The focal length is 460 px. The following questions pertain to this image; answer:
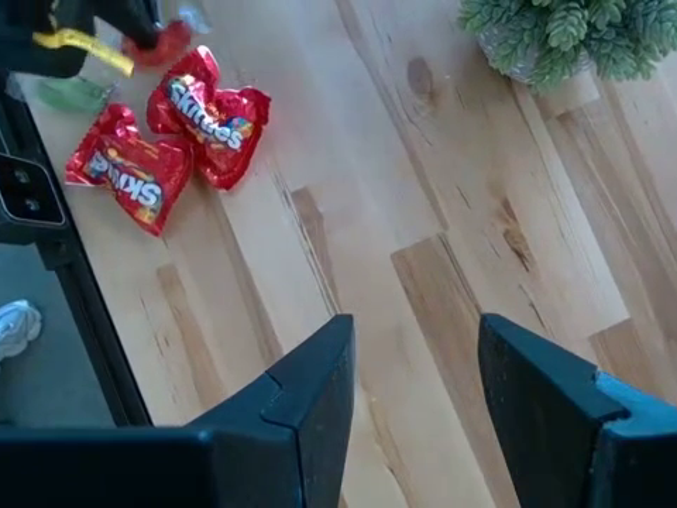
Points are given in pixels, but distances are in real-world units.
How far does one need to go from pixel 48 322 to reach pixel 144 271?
1.034 meters

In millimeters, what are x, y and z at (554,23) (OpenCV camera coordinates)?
(101, -107, 202)

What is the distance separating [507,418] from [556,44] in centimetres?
19.2

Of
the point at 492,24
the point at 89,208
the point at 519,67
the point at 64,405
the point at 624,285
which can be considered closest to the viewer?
the point at 492,24

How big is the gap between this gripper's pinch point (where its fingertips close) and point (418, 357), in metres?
0.197

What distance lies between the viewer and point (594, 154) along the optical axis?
29.4cm

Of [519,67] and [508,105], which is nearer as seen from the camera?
[519,67]

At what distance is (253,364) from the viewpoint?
303 mm

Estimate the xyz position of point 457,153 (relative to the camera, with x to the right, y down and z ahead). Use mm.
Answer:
(81, -68, 301)

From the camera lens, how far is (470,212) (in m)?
0.298

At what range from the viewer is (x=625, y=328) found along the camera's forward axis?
0.939ft

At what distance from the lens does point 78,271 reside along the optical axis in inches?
12.33

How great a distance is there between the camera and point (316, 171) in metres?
0.307

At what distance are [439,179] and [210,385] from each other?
0.202 metres

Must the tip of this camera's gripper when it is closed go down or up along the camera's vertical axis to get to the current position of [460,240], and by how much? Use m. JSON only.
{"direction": "up", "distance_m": 0.027}

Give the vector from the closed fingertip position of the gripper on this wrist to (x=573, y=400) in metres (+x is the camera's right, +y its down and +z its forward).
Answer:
(0.013, 0.003, -0.045)

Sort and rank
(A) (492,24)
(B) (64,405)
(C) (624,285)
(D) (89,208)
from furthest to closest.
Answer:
(B) (64,405) > (D) (89,208) > (C) (624,285) > (A) (492,24)

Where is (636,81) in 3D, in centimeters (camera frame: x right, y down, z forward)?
(20.6, -12.0, 29.5)

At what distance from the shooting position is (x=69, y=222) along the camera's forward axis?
1.039 feet

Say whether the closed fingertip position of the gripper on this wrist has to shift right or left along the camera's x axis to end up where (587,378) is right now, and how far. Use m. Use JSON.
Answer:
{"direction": "right", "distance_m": 0.019}

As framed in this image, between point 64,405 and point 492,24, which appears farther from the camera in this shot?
point 64,405

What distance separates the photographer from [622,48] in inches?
8.18

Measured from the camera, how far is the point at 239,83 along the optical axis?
31.4 centimetres

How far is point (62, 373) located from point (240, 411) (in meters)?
1.289

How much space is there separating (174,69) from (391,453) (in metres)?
0.285

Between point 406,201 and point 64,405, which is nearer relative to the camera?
point 406,201

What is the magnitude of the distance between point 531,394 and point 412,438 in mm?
239
